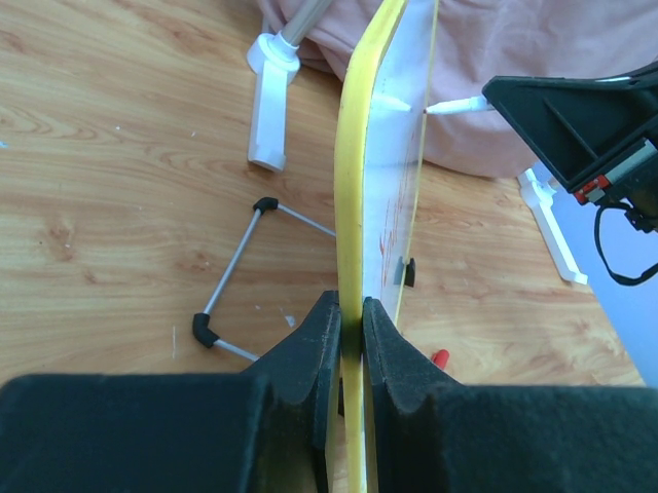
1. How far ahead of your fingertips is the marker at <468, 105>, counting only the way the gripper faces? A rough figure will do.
The marker at <468, 105> is 7 inches ahead.
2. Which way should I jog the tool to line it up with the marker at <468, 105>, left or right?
Right, judging by the image.
